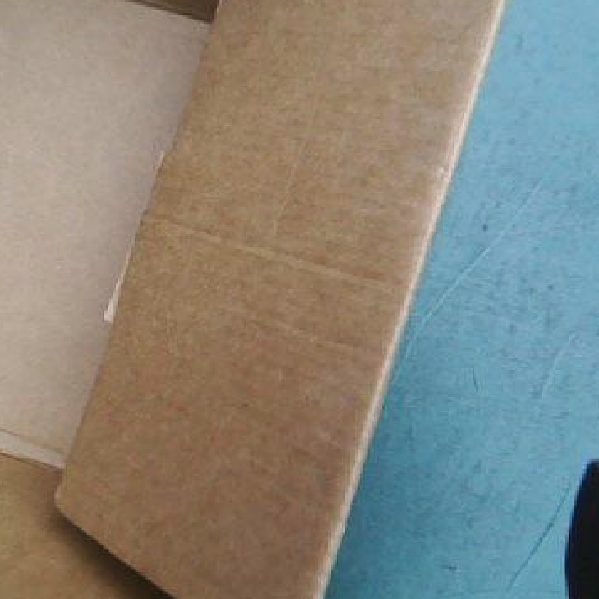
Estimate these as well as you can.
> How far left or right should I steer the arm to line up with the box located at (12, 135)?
9.2 cm left
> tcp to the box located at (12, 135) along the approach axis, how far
22.1 cm
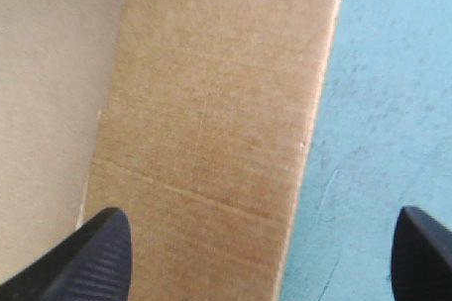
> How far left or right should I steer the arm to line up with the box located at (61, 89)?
11.3 cm left
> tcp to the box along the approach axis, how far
16.8 cm
